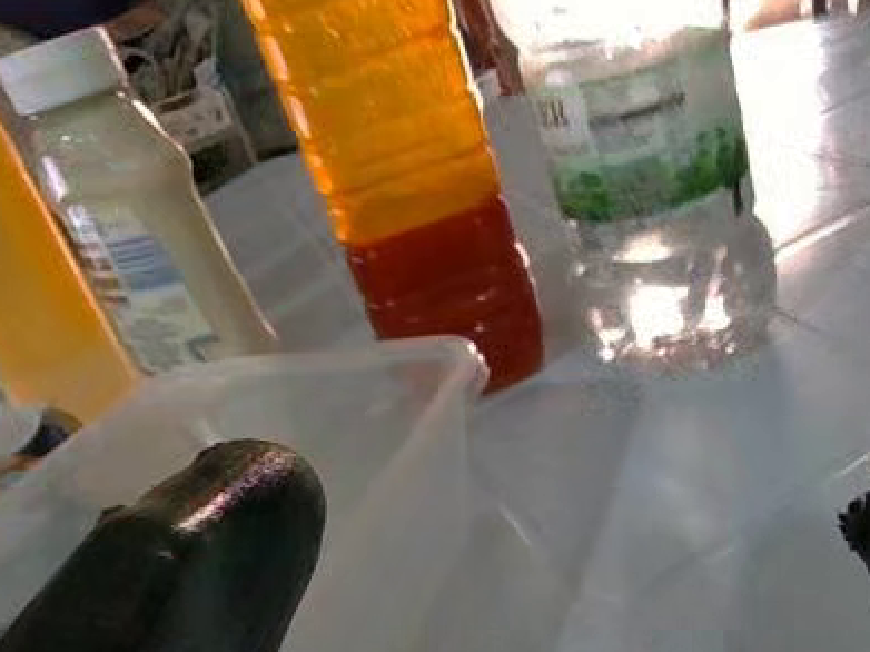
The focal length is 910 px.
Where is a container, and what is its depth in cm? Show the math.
Pixel: (116, 179)
Opposite edges: (70, 235), (192, 176)
Apparent size = √((192 - 70)² + (235 - 176)²) = 136 px
Physical size ≈ 4.9 cm
Depth = focal length × physical size / apparent size = 910 × 4.9 / 136 = 32.8 cm
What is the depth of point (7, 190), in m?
0.349
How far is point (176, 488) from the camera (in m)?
0.084
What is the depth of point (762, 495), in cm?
22.2
